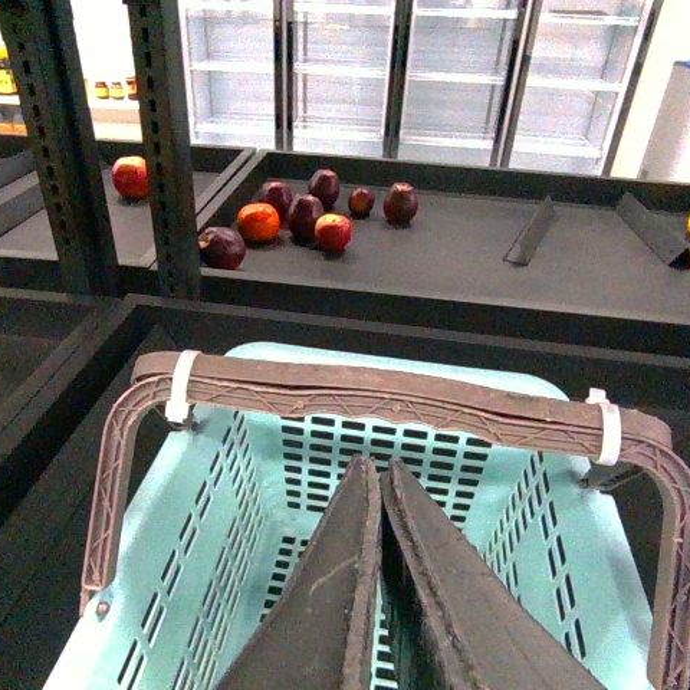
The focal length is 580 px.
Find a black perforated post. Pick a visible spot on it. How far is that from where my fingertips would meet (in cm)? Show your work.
Where the fingertips would meet: pixel (383, 456), depth ≈ 10.2 cm
Black perforated post: pixel (35, 28), depth ≈ 64.9 cm
Forward = object depth − fingertip depth = 64.9 − 10.2 = 54.7 cm
Right of the fingertips ≈ -34.1 cm
Down from the fingertips ≈ -38.9 cm
Distance = √(forward² + right² + down²) = √(54.7² + (-34.1)² + (-38.9)²) = 75.3 cm
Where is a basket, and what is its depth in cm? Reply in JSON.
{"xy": [536, 542], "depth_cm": 41.6}
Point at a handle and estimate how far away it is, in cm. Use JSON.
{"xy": [515, 420], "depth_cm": 26.3}
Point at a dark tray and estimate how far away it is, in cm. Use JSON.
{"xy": [0, 631], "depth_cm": 5.4}
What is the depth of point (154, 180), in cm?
72.7
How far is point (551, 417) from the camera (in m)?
0.263
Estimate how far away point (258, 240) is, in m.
1.169
